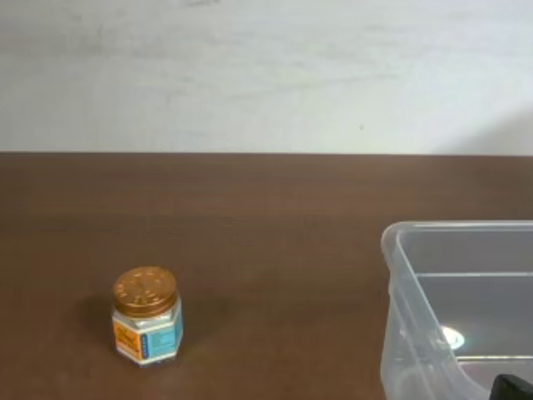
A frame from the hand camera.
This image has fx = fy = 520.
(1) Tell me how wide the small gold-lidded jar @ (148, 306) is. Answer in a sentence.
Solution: I'd say 4.3 centimetres.
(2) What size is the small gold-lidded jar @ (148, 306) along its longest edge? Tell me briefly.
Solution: About 6.1 centimetres, I think.
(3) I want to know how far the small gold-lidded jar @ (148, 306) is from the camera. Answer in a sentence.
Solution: Its depth is about 31.7 centimetres.
